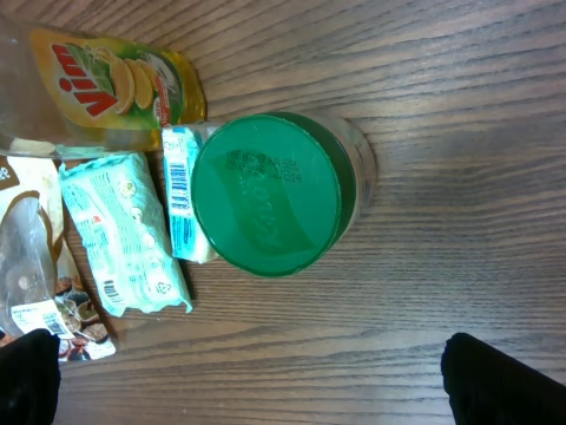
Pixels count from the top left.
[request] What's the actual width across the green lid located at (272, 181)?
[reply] About 2.6 in.
